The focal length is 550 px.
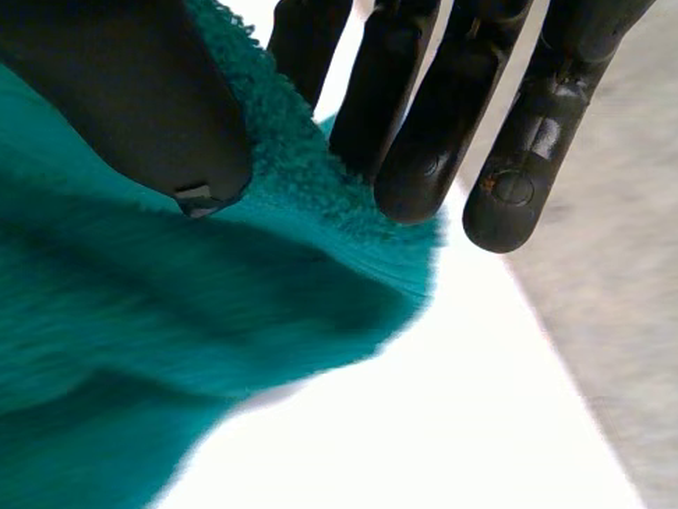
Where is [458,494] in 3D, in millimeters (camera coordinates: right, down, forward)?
(64, 130, 302)

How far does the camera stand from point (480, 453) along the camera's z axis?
341 mm

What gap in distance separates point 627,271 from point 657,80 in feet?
0.58

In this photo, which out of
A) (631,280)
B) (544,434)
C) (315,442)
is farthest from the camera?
(631,280)

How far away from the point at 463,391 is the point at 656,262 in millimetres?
275

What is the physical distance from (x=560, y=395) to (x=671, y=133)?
260 millimetres

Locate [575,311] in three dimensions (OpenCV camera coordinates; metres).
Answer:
(0.239, 0.057, 0.560)

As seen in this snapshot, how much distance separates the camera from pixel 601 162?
0.53 metres

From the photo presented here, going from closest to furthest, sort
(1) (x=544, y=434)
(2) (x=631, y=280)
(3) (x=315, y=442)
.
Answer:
(3) (x=315, y=442) → (1) (x=544, y=434) → (2) (x=631, y=280)

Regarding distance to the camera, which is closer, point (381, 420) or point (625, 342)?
point (381, 420)

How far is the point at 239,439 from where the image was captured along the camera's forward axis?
0.21m

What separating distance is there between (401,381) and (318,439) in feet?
0.28

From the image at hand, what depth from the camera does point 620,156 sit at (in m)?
0.52

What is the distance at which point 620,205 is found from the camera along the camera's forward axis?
52.5cm

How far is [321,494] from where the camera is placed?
0.23 meters

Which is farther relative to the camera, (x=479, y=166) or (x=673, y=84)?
(x=479, y=166)

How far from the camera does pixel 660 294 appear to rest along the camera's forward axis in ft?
1.70

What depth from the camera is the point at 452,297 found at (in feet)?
1.40

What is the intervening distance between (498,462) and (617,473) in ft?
0.86

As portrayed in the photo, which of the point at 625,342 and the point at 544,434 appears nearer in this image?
the point at 544,434

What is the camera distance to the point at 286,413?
0.763ft

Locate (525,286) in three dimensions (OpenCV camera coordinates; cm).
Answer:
(19.5, 3.3, 58.1)

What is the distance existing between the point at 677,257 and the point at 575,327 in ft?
0.38
